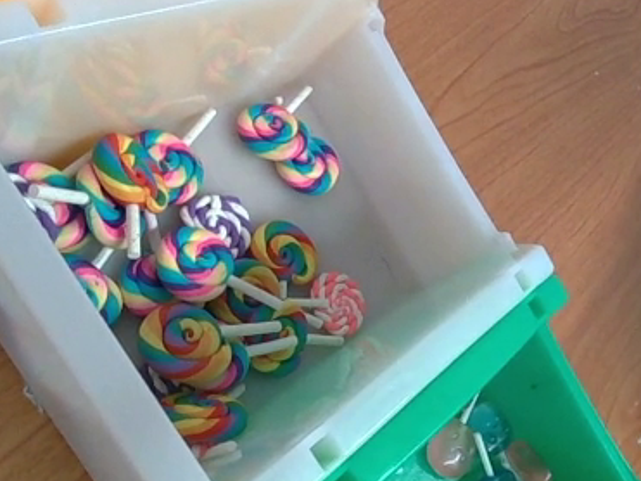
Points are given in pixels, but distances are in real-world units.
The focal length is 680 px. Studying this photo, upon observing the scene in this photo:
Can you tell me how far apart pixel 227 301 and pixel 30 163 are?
0.070m

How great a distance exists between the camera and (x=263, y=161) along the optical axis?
26.3 centimetres

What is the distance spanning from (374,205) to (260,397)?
0.096 metres

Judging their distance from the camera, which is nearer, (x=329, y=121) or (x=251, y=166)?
(x=251, y=166)

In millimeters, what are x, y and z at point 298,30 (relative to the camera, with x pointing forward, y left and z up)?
(228, 7, 68)

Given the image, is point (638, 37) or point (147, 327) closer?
point (147, 327)

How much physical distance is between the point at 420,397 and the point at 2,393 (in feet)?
0.381

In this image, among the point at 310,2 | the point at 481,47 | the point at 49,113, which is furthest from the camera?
the point at 481,47

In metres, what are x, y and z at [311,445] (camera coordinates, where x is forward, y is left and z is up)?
(0.149, 0.002, -0.046)

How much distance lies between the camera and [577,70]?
1.357ft

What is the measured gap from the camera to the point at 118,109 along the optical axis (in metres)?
0.209

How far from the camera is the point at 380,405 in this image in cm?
16.2

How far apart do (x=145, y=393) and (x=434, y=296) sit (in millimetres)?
131

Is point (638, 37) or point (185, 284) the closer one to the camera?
point (185, 284)

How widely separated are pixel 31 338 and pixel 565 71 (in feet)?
1.119

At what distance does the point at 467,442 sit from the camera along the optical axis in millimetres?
260

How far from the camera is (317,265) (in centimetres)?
25.9

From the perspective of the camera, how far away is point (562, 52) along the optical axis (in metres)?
0.410

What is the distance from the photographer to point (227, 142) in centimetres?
25.7

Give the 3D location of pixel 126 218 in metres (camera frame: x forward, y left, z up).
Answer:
(0.209, 0.057, 0.006)

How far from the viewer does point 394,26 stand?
33.3 cm

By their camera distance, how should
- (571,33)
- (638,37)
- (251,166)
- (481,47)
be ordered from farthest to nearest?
1. (638,37)
2. (571,33)
3. (481,47)
4. (251,166)
